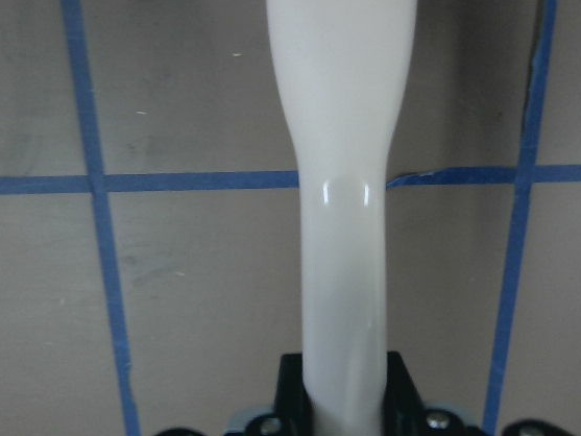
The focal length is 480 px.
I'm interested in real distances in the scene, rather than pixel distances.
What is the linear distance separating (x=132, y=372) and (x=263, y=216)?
5.40 inches

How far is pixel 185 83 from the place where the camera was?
253mm

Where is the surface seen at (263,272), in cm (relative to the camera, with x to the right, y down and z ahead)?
(-1.6, 3.3, 28.9)

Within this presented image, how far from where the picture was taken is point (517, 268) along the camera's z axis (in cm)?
28.4

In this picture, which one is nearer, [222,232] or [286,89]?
[286,89]

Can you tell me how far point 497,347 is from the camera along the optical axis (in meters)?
0.303

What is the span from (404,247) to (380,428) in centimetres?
16.0

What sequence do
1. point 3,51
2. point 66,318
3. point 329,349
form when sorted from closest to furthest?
1. point 329,349
2. point 3,51
3. point 66,318

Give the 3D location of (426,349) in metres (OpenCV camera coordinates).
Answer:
(0.086, 0.083, 0.305)

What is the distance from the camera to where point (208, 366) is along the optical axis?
1.024 feet

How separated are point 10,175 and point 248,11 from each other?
0.522 ft

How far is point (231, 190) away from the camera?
27.2cm

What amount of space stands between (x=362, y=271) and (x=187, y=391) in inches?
9.11

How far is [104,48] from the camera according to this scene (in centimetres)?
24.8

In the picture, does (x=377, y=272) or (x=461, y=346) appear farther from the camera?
(x=461, y=346)

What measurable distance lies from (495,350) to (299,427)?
0.223m

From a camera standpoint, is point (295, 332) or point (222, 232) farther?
point (295, 332)

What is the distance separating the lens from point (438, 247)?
28.1 centimetres

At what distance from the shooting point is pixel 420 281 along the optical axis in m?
0.288

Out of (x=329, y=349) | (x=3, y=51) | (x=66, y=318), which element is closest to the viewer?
(x=329, y=349)

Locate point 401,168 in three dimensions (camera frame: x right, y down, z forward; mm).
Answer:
(61, -27, 265)

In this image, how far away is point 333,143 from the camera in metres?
0.126

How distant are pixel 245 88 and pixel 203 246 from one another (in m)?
0.094
